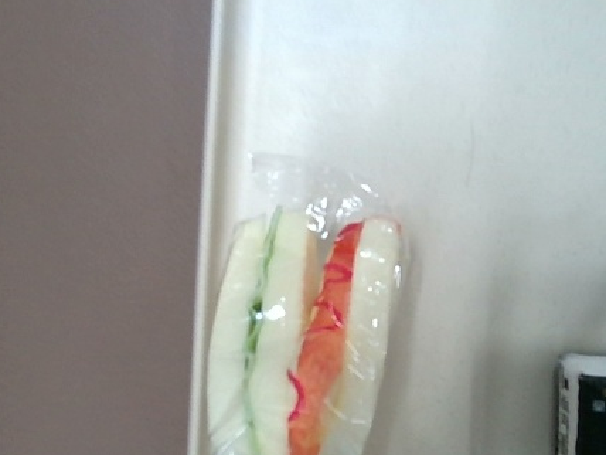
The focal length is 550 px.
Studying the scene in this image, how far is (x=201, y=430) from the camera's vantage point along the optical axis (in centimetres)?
22.0

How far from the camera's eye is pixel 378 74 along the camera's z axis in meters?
0.193

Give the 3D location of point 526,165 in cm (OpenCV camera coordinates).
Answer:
(7.7, -2.1, 18.7)

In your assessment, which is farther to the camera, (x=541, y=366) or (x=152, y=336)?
(x=152, y=336)

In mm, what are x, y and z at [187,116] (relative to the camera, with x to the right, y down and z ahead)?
(-43, -41, 210)

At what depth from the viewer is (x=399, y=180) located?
195mm

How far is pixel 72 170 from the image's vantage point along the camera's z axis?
221 mm

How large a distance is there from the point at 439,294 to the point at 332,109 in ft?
0.252

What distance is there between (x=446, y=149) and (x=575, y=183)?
0.046 metres

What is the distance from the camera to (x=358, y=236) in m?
0.168

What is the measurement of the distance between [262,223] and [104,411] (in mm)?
123

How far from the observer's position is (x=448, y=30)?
18.7 cm

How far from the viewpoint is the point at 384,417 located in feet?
0.672

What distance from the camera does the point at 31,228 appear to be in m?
0.228

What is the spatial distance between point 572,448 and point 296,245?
0.116 metres

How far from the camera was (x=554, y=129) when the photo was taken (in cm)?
18.4

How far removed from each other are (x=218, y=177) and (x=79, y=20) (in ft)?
0.259

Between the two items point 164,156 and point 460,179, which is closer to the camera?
point 460,179

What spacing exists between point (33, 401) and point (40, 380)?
0.011 meters

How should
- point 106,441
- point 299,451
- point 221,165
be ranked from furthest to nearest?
1. point 106,441
2. point 221,165
3. point 299,451

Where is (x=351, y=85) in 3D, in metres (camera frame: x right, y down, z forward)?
(0.017, -0.049, 0.195)

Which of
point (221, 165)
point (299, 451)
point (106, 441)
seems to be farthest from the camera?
point (106, 441)
